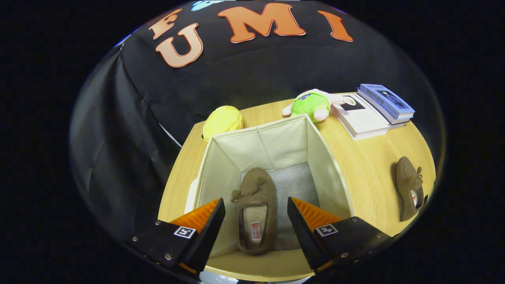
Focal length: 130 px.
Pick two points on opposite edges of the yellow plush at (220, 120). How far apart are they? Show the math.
Real size ~ 15.4 cm
Opposite edges: (202, 128), (241, 113)
Size in the image = sqrt((241 - 202)**2 + (128 - 113)**2) = 42 px
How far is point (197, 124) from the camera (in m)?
0.686
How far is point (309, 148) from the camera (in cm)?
24.7
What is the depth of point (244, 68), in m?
0.534
